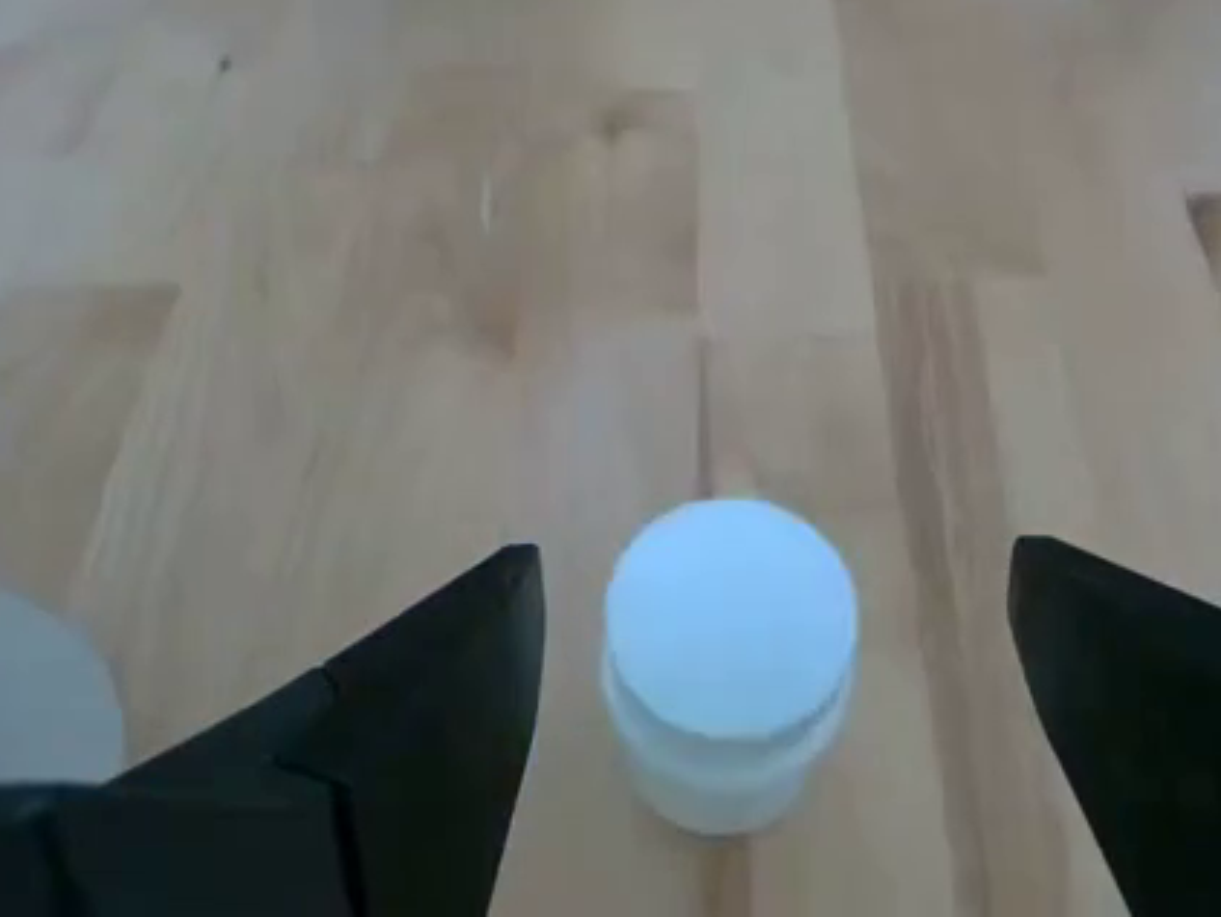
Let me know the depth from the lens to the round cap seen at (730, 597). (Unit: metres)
~0.131m
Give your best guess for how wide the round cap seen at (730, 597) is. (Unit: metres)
~0.034m
